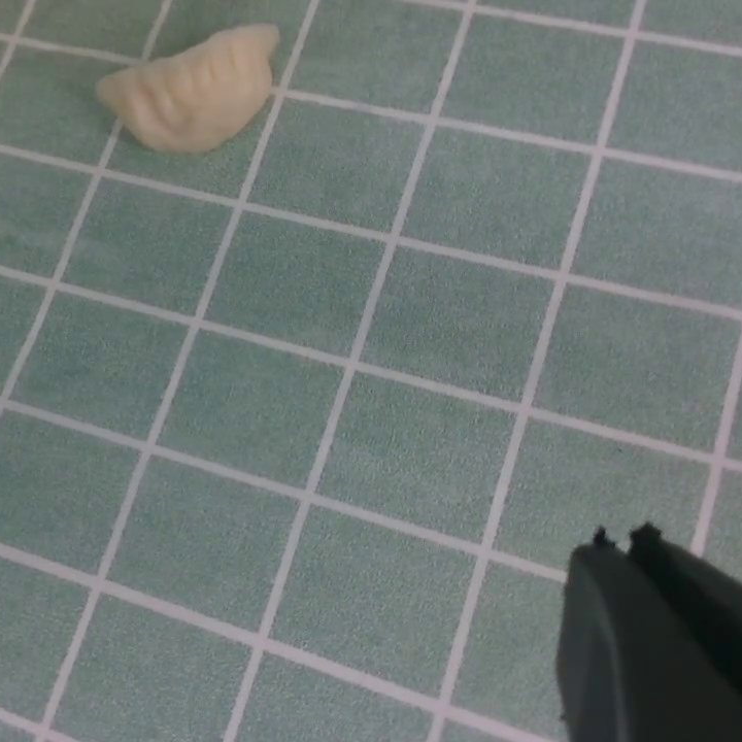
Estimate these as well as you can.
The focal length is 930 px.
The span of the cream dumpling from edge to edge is 3.0 cm.
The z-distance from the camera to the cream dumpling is 27.8 cm.
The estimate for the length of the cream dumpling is 5.0 cm.
